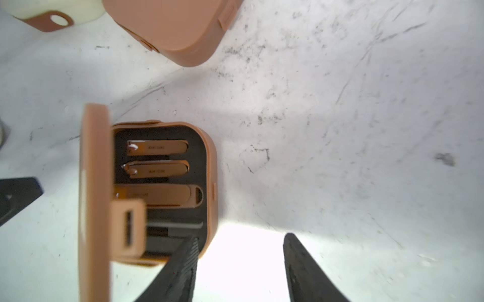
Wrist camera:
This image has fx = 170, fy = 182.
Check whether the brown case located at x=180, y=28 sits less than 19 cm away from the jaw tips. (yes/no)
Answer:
Yes
